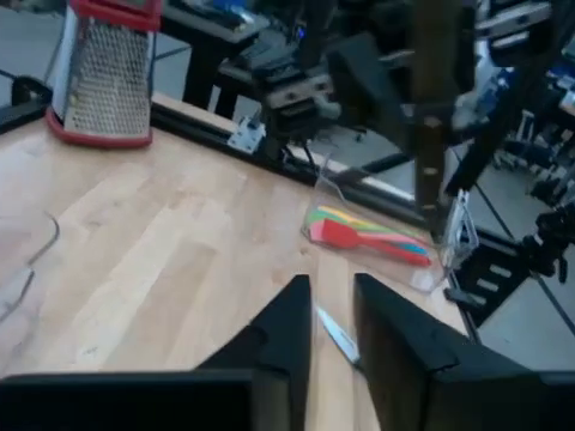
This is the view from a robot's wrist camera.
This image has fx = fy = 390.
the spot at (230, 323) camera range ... 41.5 centimetres
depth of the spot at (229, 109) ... 110.7 centimetres
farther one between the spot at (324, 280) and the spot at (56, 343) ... the spot at (324, 280)
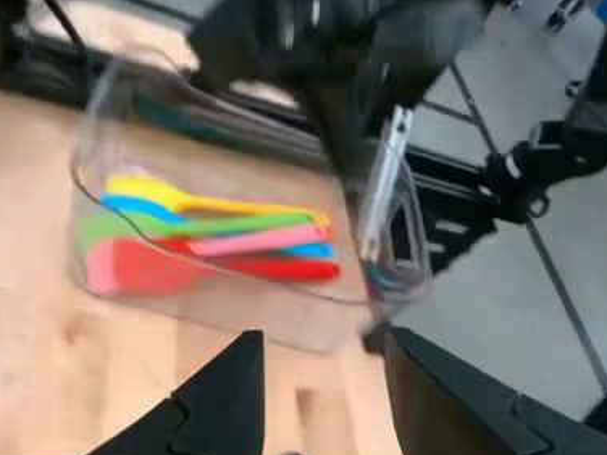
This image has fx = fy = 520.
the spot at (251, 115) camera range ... 54.6 centimetres
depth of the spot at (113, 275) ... 35.9 centimetres
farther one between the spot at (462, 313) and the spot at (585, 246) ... the spot at (585, 246)
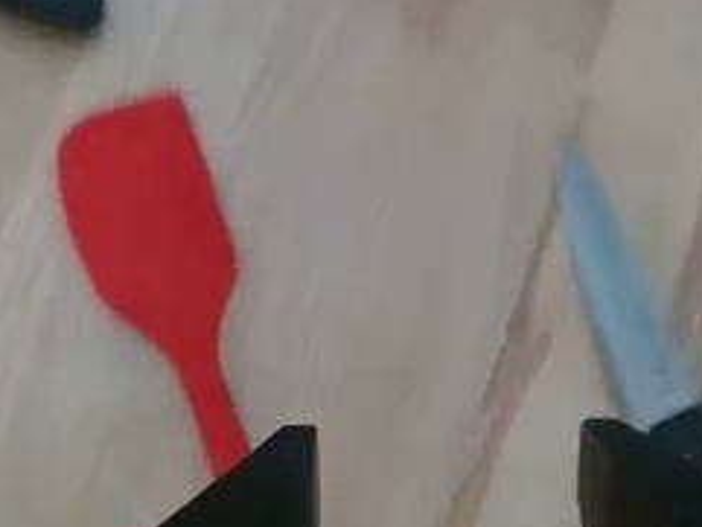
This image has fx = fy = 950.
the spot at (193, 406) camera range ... 24.6 centimetres
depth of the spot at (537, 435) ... 26.9 centimetres
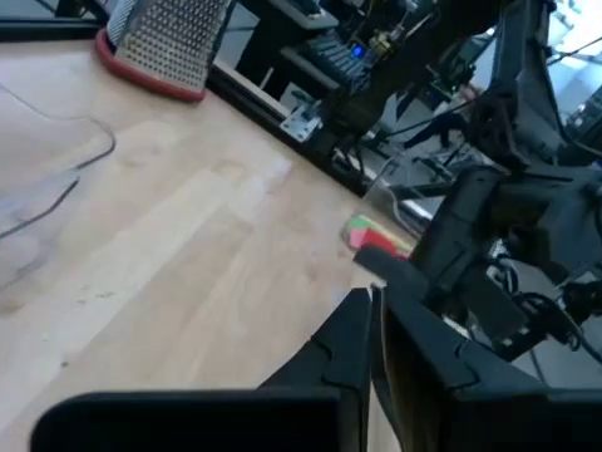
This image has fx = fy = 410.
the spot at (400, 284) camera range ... 29.6 centimetres
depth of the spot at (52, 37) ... 54.1 centimetres
